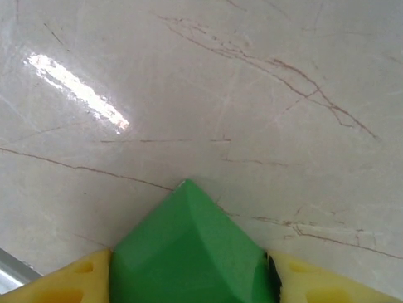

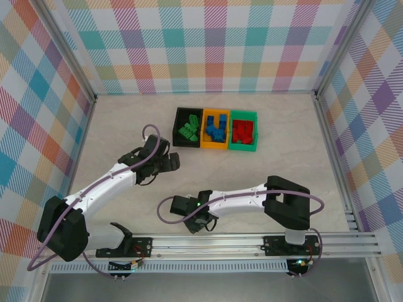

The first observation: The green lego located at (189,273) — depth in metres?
From the look of it, the green lego located at (189,273) is 0.069 m from the camera.
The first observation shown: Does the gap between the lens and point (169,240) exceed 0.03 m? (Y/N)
Y
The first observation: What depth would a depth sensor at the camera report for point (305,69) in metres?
Point (305,69) is at a depth of 0.076 m.
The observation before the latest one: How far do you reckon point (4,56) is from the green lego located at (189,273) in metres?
Taking depth into account, point (4,56) and the green lego located at (189,273) are 0.067 m apart.
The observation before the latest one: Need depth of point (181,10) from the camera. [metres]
From where the picture was taken, point (181,10) is about 0.073 m away.
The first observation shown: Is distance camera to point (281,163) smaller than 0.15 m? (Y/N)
Y
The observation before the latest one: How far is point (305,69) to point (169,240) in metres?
In the real scene, point (305,69) and point (169,240) are separated by 0.050 m, point to point.
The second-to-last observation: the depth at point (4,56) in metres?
Along the camera's viewing axis, point (4,56) is 0.077 m out.
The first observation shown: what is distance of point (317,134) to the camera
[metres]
From where the picture was taken, point (317,134) is about 0.080 m away.
